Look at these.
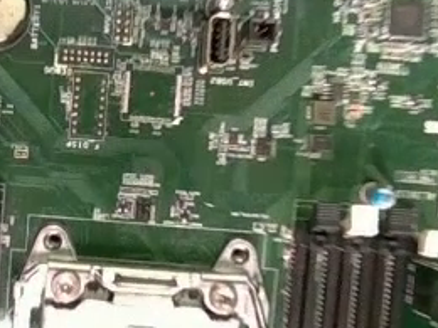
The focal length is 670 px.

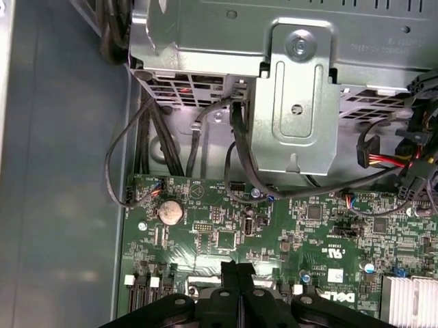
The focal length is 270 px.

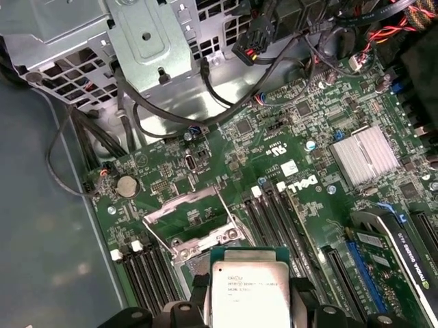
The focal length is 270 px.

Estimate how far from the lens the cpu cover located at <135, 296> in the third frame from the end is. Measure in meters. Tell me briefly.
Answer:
0.192 meters from the camera.
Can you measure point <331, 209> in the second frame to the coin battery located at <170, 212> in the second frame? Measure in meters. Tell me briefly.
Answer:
Somewhere around 0.138 meters.
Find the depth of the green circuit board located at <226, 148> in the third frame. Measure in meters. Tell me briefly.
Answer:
Roughly 0.254 meters from the viewpoint.
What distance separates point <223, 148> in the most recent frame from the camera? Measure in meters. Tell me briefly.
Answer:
0.254 meters, roughly.
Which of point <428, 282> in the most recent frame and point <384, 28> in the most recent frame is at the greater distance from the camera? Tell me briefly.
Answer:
I'd go with point <384, 28> in the most recent frame.
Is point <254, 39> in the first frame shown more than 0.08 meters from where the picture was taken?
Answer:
Yes
